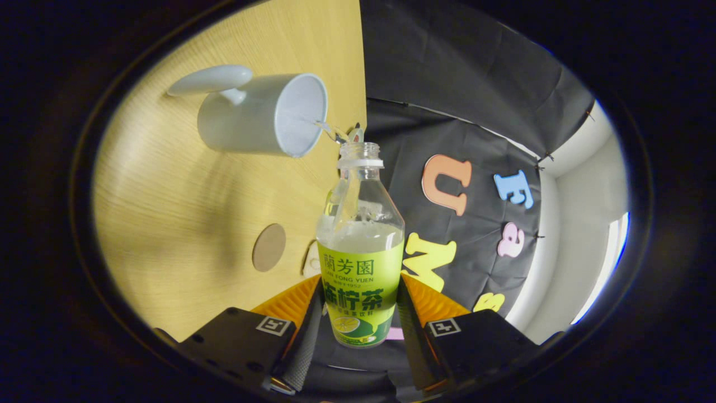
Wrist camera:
Relative to the camera, the bottle at (361, 245) sits at a depth of 106mm.
The depth at point (282, 169) is 347mm.
Point (383, 218) and the bottle at (361, 245) are 25mm apart.
Between point (508, 186) and point (383, 218), the one that comes first in depth is point (383, 218).
The nearer to the camera, of point (495, 257) and point (276, 193), is point (276, 193).
Relative to the camera, point (262, 284) sits at a depth of 354mm.
